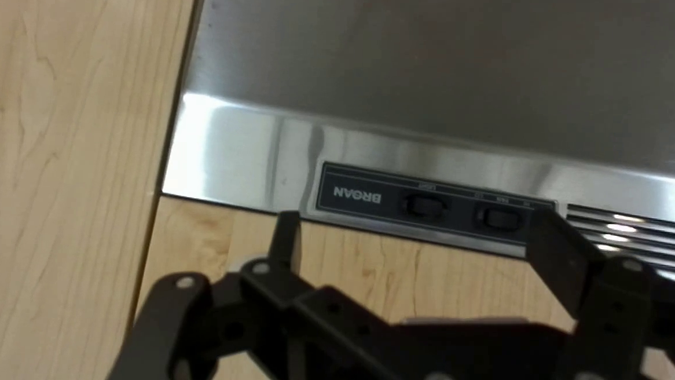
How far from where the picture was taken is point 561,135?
24.4cm

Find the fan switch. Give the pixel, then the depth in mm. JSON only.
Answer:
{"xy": [500, 218], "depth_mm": 260}

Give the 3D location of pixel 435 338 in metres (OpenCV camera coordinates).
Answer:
(0.021, 0.031, 0.090)

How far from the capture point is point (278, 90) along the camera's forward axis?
251 mm

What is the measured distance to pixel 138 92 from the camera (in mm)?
273

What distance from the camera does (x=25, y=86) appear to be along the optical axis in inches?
10.78

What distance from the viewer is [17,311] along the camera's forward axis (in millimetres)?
263

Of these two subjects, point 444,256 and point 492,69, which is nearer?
point 492,69

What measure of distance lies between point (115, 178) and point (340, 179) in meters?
0.14

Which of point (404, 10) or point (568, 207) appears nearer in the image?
point (404, 10)

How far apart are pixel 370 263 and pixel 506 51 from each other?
0.466 ft

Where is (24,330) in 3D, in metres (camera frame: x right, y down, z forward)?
(-0.192, 0.086, 0.263)

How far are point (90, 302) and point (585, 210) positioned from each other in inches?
12.26

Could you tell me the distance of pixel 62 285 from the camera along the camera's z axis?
26.4 centimetres

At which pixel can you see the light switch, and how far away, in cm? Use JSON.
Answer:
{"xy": [425, 207], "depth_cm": 26.2}

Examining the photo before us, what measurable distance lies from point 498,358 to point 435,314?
0.601 ft

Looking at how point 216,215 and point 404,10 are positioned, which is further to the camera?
point 216,215

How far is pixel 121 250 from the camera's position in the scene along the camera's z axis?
0.872ft

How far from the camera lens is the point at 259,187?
0.872ft
